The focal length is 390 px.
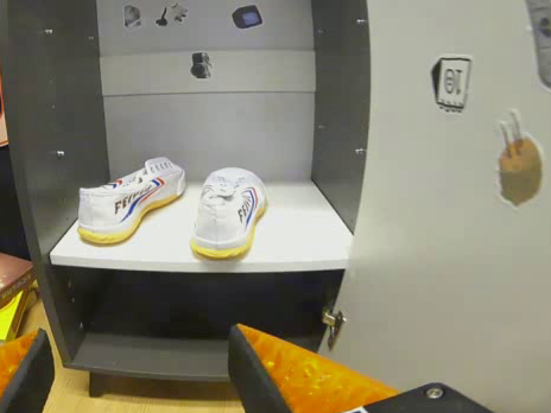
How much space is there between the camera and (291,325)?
53.0 centimetres

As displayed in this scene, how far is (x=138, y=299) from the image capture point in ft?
1.796

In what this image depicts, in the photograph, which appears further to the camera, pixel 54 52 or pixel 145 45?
pixel 145 45

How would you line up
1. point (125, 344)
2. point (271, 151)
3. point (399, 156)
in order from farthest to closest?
1. point (271, 151)
2. point (125, 344)
3. point (399, 156)

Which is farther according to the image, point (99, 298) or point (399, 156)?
point (99, 298)

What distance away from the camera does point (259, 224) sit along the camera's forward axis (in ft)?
1.575

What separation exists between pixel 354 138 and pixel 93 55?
39.2cm

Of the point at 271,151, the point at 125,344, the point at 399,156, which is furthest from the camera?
the point at 271,151

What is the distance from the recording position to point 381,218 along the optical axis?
33.8 cm

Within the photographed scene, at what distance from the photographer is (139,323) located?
499 millimetres

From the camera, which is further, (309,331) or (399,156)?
(309,331)

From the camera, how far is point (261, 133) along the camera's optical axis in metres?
0.615

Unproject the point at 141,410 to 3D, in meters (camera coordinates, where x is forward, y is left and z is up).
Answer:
(0.470, 0.162, -0.344)

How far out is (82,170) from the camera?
0.452 metres

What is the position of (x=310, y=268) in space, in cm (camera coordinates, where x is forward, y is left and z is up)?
(40.7, -3.9, -7.4)

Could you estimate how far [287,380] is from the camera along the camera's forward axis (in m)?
0.119

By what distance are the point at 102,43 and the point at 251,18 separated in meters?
0.242

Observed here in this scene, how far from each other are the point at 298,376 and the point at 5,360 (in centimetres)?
10.2

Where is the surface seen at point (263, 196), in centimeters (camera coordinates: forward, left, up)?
(50.8, 1.6, 1.5)

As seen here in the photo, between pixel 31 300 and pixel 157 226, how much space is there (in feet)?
1.375

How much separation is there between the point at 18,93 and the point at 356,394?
35.9cm

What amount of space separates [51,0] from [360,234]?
444 mm

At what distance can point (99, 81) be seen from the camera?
51.7cm
